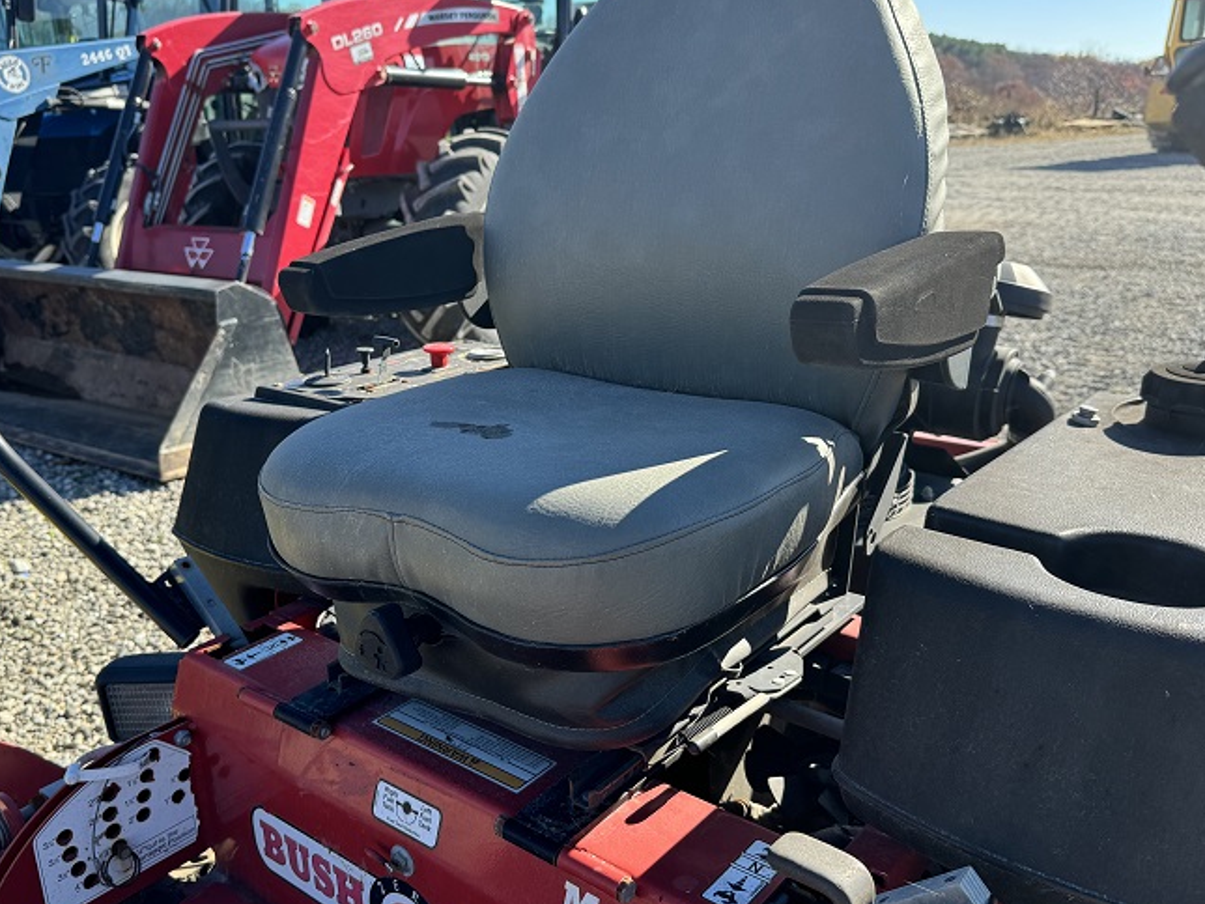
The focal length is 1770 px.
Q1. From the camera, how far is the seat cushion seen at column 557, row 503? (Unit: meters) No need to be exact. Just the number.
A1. 1.2

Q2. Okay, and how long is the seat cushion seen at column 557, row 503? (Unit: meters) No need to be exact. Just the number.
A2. 0.4

